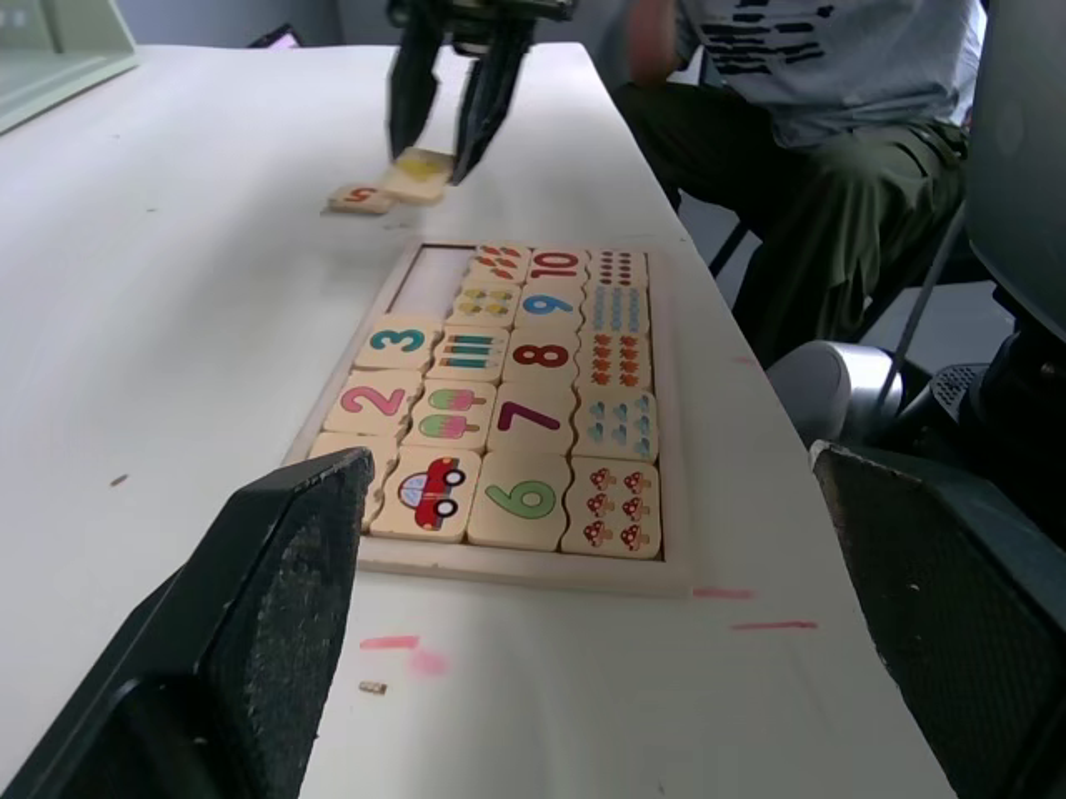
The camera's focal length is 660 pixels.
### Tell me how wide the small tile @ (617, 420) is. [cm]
about 2.8 centimetres

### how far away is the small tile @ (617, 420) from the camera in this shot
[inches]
about 8.9 inches

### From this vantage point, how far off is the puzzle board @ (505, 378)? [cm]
about 24.4 centimetres

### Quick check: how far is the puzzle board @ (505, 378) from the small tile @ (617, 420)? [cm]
about 4.5 centimetres

